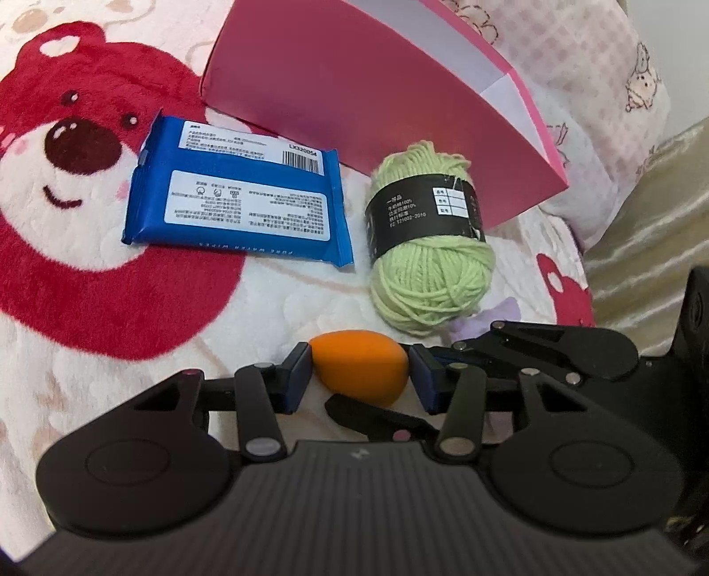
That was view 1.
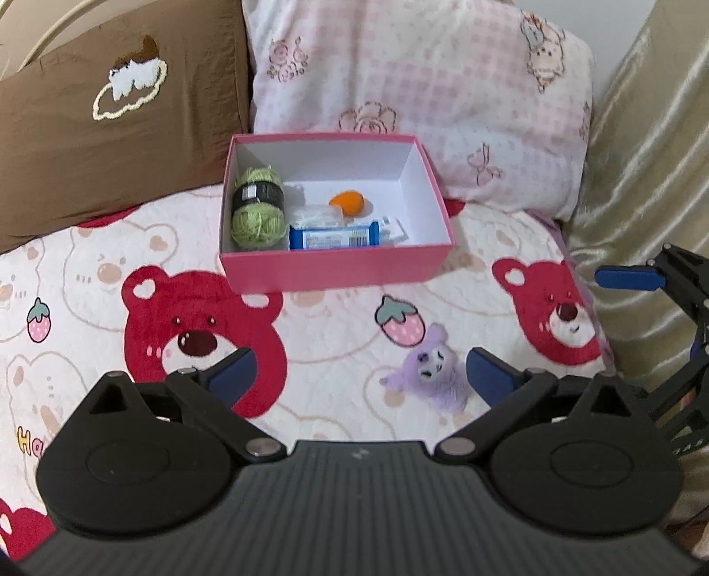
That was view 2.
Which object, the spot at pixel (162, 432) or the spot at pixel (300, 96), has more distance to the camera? the spot at pixel (300, 96)
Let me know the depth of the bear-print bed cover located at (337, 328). 435 mm
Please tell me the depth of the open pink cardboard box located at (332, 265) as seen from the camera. 396 mm
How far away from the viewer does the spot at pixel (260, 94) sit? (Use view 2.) 462 mm
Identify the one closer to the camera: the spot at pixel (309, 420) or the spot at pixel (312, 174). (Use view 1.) the spot at pixel (309, 420)
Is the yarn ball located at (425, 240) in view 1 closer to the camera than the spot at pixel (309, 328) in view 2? yep
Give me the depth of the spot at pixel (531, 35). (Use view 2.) 393 mm
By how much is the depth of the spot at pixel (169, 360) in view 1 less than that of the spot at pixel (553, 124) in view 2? 351 mm
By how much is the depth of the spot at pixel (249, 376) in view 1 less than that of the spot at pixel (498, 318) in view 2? 379 mm
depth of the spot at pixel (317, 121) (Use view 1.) 204 mm
